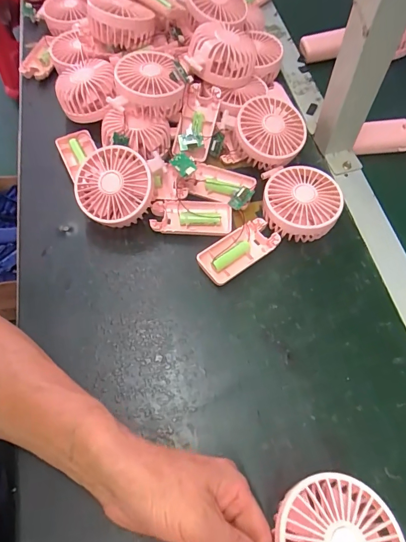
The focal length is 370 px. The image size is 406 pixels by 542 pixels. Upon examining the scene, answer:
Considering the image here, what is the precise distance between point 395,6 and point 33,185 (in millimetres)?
436

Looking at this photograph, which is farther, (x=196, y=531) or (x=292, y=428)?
(x=292, y=428)

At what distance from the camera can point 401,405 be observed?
0.36 meters

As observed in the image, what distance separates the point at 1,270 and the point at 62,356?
757 mm

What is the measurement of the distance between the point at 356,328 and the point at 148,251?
0.800ft

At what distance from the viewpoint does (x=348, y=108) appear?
0.45 metres

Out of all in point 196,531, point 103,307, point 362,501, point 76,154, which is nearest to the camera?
point 196,531

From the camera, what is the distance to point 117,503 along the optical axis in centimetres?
26.1

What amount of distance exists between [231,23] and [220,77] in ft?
0.29

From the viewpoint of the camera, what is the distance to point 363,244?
43.8 cm

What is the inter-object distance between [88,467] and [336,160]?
0.45m

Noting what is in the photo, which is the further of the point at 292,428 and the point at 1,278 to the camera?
the point at 1,278

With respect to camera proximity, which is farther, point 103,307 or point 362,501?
point 103,307

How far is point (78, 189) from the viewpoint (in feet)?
1.40

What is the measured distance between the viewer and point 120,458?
261 millimetres

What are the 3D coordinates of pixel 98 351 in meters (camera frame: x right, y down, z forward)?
(-0.105, 0.081, 0.378)

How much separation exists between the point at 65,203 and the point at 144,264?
127mm

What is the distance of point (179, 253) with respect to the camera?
0.43m

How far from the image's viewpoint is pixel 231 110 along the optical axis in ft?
1.57

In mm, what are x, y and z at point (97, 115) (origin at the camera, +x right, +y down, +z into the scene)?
(-140, -206, 495)

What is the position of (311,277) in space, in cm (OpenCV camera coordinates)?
(12.2, 0.8, 42.2)

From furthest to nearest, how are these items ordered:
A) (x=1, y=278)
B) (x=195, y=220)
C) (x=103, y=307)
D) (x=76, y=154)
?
(x=1, y=278) → (x=76, y=154) → (x=195, y=220) → (x=103, y=307)

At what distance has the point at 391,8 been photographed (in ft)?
1.15
